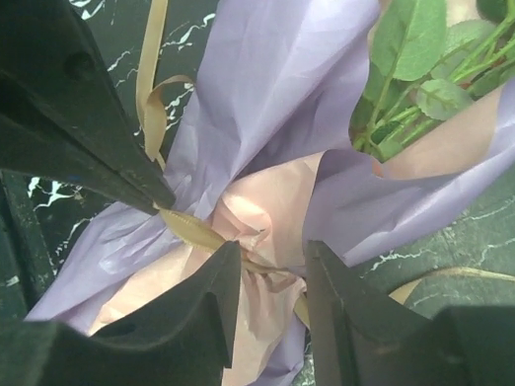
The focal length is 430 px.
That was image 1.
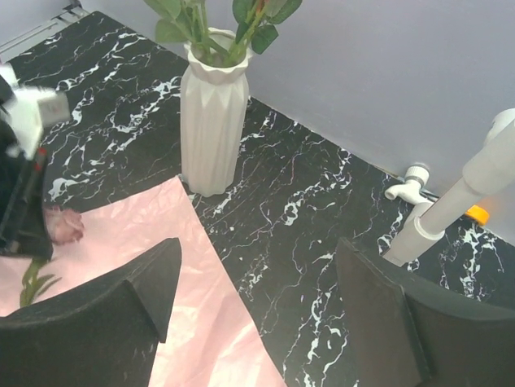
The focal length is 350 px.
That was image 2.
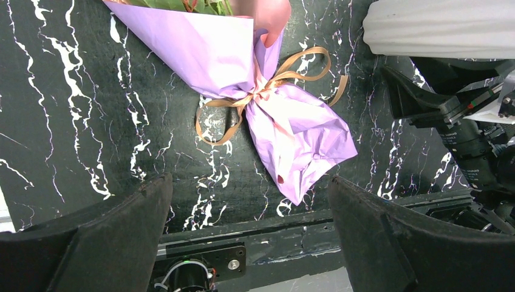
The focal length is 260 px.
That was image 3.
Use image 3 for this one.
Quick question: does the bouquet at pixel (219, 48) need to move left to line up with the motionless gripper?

no

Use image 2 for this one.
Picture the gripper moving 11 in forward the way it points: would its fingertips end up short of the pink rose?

no

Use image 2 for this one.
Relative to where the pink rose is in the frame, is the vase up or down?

up

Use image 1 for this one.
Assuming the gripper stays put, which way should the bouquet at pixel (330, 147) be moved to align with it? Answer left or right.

left

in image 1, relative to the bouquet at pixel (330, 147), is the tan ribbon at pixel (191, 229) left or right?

left

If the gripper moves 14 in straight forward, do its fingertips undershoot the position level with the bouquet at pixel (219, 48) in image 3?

no

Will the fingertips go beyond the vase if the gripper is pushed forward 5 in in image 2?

no

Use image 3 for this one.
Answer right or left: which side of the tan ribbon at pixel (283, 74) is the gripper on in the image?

left

